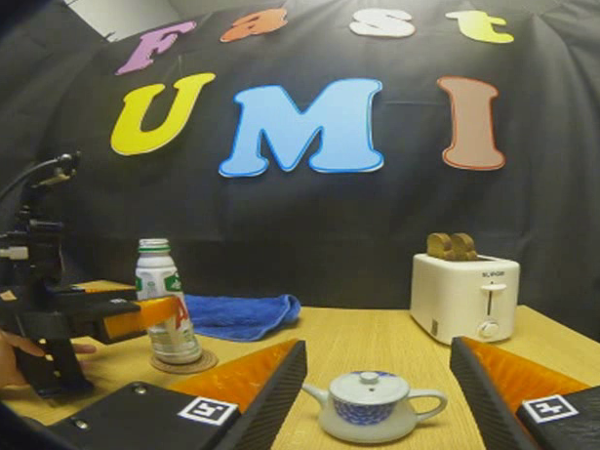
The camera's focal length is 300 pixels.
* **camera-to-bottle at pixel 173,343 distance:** 0.31 m
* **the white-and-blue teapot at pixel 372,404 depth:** 0.18 m
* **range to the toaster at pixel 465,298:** 0.37 m
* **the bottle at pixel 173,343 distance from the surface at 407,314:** 0.47 m
